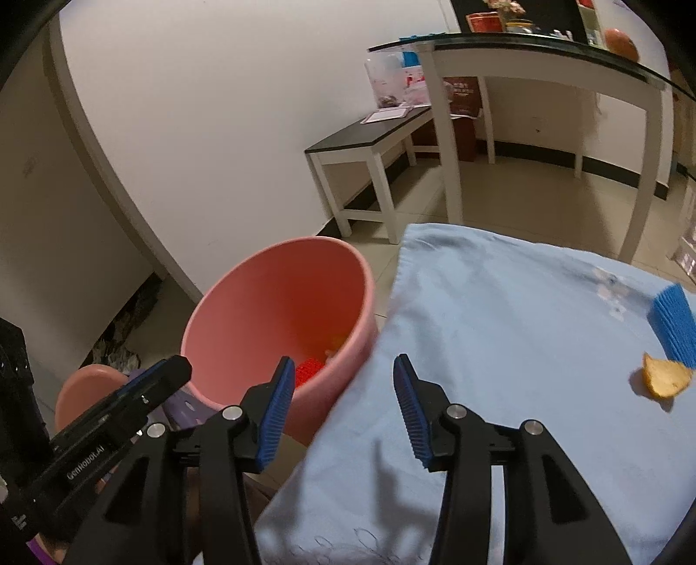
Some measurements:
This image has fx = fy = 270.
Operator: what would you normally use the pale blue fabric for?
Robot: covering a table
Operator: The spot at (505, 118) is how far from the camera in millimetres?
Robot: 1200
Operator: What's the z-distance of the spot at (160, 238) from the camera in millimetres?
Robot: 610
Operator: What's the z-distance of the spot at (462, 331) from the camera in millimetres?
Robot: 208
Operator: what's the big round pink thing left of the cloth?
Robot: a plastic tub
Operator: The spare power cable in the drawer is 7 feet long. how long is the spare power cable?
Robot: 7 feet
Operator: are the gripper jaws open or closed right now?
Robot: The jaws are open.
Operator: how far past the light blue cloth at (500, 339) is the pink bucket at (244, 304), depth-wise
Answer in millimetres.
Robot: 154
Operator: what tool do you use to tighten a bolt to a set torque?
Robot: a torque wrench
